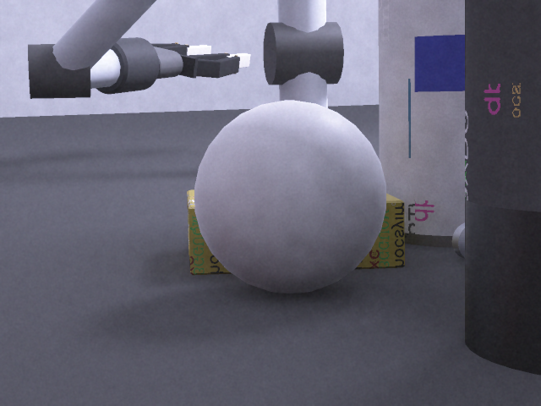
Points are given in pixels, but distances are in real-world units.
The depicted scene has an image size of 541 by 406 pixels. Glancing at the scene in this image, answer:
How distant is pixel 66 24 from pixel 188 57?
291.9 cm

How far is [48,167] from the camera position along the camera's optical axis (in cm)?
100.5

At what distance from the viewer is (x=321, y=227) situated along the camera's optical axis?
0.316m

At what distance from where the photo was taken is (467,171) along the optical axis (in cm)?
26.6

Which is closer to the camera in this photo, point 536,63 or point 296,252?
point 536,63

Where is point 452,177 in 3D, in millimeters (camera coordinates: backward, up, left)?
(-432, 11, -79)

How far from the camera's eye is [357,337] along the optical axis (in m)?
0.283

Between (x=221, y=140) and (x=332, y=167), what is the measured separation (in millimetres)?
40

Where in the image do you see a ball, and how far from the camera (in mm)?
(290, 196), 313 mm

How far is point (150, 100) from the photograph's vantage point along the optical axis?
4235mm

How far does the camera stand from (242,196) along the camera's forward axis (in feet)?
1.040

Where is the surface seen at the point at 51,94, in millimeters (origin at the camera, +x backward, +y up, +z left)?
(-1003, 109, 220)

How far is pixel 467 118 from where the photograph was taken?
26.3 centimetres

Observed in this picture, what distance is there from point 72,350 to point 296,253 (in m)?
0.081

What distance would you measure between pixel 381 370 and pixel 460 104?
0.204 metres

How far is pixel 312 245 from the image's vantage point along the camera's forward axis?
318 mm

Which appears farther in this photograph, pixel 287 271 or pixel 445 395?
pixel 287 271

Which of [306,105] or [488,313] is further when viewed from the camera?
[306,105]
